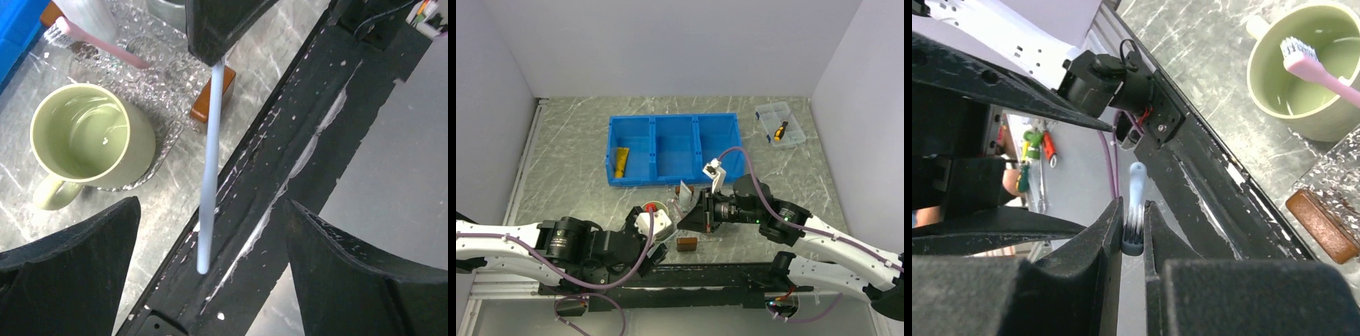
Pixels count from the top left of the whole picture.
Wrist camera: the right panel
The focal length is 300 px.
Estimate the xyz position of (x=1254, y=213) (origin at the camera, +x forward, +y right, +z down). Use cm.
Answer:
(34.6, 13.7, 5.3)

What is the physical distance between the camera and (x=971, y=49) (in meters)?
0.629

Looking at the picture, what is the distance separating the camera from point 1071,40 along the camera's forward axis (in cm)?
70.5

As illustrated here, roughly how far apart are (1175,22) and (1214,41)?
0.096 m

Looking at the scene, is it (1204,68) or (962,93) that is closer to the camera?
(962,93)

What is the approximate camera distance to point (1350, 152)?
219mm

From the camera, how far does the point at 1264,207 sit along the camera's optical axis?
0.338 metres

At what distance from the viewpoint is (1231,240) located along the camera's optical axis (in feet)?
1.192

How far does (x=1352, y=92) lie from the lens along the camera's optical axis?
15.7 cm

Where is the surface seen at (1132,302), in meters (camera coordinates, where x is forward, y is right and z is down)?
(0.497, -0.005, 0.220)

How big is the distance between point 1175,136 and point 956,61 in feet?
1.104

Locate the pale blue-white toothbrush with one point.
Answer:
(1134, 189)

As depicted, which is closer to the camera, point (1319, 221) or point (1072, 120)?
point (1072, 120)

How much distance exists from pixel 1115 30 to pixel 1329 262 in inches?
21.38

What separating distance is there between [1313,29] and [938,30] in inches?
24.61

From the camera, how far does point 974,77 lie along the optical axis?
16.2 centimetres

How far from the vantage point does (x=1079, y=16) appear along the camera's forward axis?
0.671 meters

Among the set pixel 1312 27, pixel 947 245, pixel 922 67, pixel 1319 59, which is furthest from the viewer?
pixel 1319 59
